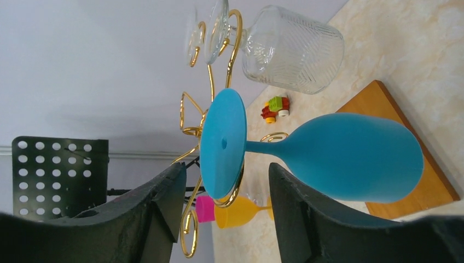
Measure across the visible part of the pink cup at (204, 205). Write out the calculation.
True span ≈ 7.9 cm
Endpoints: (204, 195), (205, 222)
Span in the image = √((205 - 204)² + (222 - 195)²) = 27 px
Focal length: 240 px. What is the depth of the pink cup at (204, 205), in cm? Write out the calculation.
Depth = focal length · true span / span in the image = 240 · 7.9 / 27 = 70.2 cm
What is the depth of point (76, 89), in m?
0.663
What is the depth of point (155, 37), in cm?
53.6
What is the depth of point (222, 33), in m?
0.186
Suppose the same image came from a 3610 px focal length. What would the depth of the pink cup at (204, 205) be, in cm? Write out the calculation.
Depth = focal length · true span / span in the image = 3610 · 7.9 / 27 = 1056.3 cm
